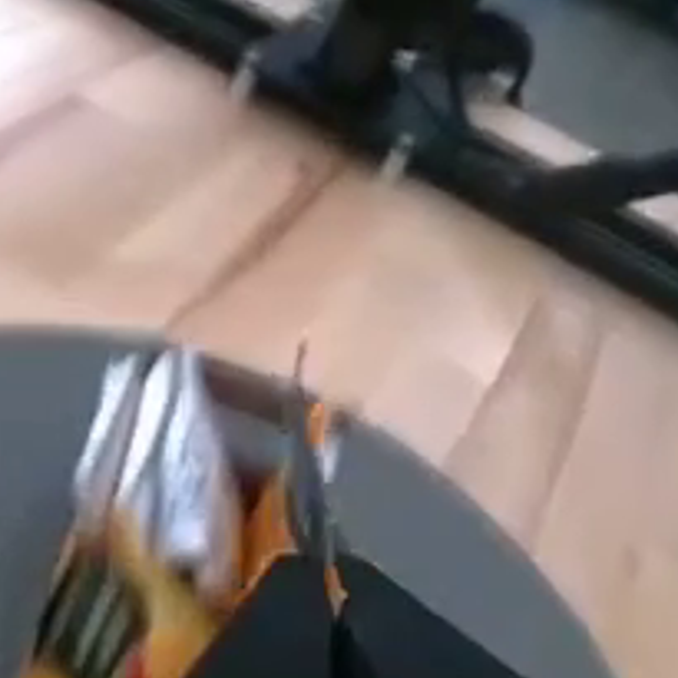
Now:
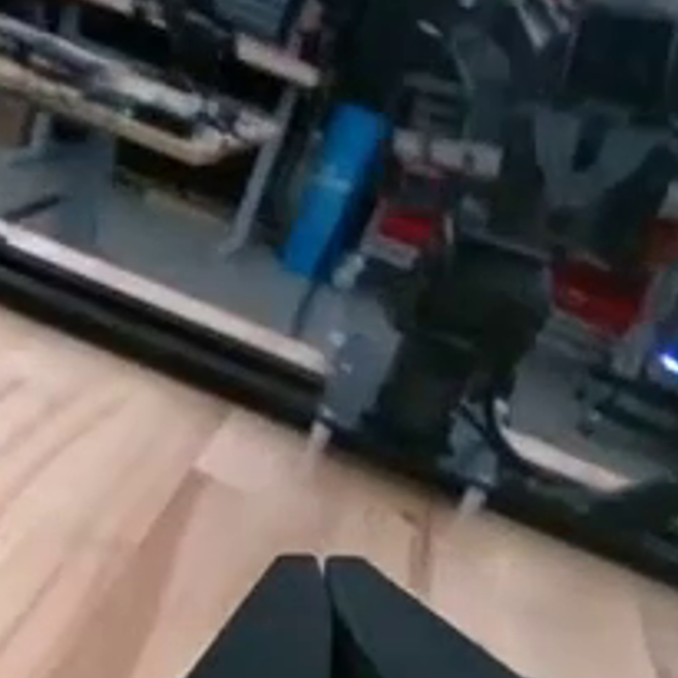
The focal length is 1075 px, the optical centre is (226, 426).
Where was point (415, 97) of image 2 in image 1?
out of view
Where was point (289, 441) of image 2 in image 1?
[208, 82]
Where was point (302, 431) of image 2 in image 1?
[226, 73]
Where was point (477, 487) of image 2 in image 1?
[401, 149]
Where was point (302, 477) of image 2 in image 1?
[203, 117]
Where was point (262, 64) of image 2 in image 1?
out of view
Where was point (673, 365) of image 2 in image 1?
out of view
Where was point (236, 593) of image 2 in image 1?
[42, 207]
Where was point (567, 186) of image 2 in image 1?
out of view
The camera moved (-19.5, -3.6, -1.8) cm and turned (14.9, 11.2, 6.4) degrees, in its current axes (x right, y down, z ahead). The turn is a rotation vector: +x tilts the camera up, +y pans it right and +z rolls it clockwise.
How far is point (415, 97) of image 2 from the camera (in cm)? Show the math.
In image 1: out of view, so can't triangulate
Estimated depth ≈ 49.7 cm
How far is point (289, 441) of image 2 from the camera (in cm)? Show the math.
In image 1: (208, 82)
Lens distortion: small
Without the rotation = (208, 82) rotated by (-14.9, -11.2, -6.4) degrees = (-23, 384)
Shift in x = -23 − 289 = -312 px
Pixels from centre = -23 − 226 = -249 px
Depth = (focal length × move right − pixels from centre × move ahead) / shift = (1075 × (-19.5) − (-249) × (-1.8)) / (-312) = (-20962.5 − 448.2) / (-312) = -21410.7 / (-312) = 68.6 cm
